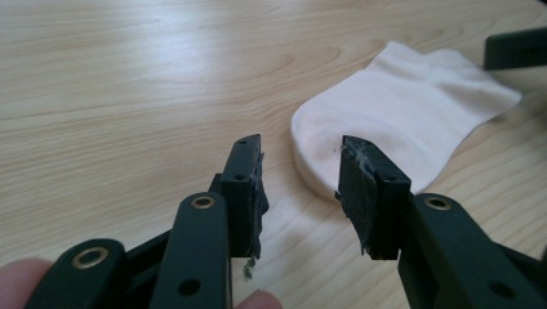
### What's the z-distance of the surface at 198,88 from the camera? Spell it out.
sixteen centimetres

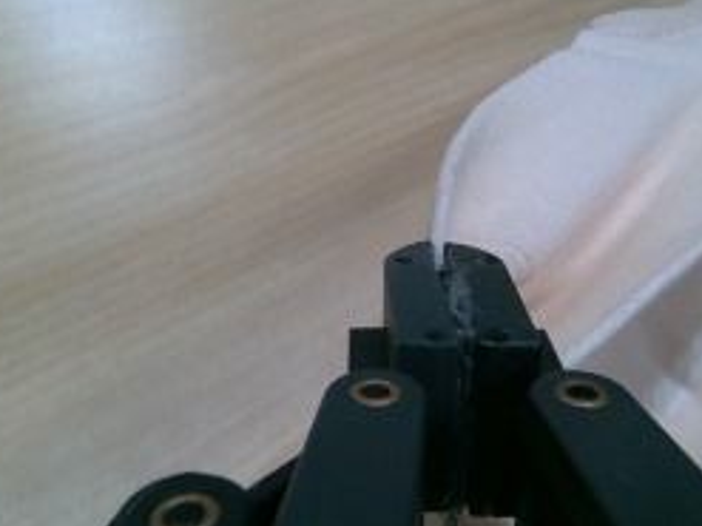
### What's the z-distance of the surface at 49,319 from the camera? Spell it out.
sixteen centimetres

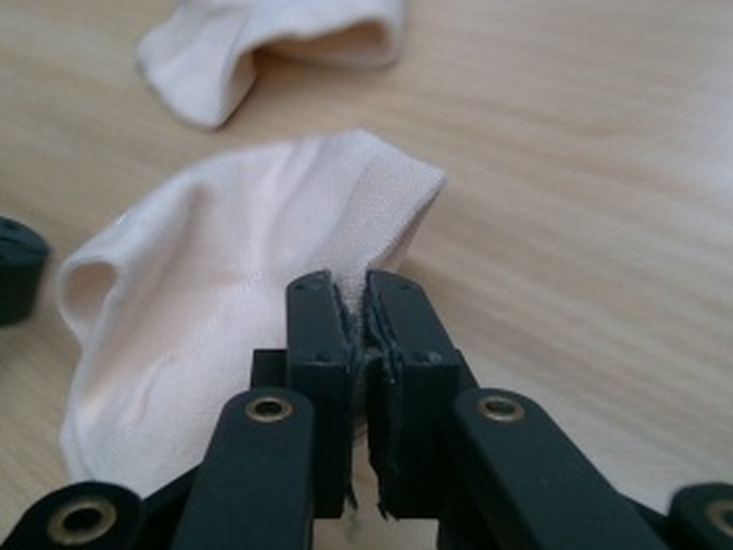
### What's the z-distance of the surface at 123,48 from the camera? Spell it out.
twenty-three centimetres

